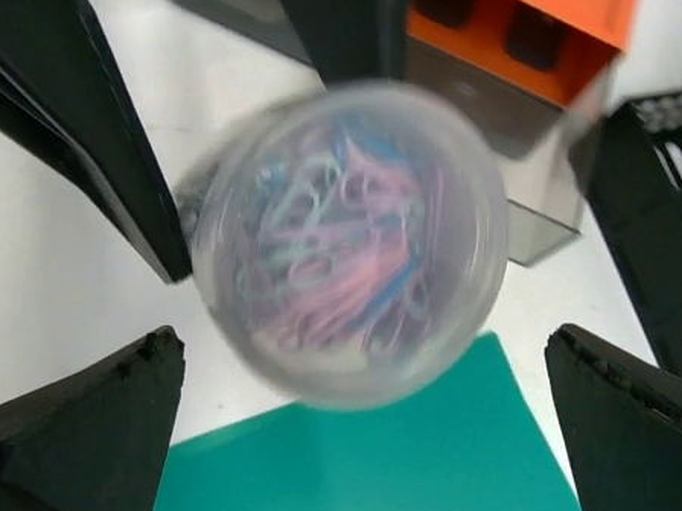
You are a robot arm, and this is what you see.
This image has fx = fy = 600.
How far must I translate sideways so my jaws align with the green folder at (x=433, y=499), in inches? Should be 1.7in right.
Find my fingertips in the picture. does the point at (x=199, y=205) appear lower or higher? The point at (x=199, y=205) is higher in the picture.
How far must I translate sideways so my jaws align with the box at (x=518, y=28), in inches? Should be 4.6in right.
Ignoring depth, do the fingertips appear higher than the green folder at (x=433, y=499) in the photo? Yes.
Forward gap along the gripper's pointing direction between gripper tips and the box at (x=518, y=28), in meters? About 0.343m along the axis.
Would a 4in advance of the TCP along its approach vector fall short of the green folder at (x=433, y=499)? No.
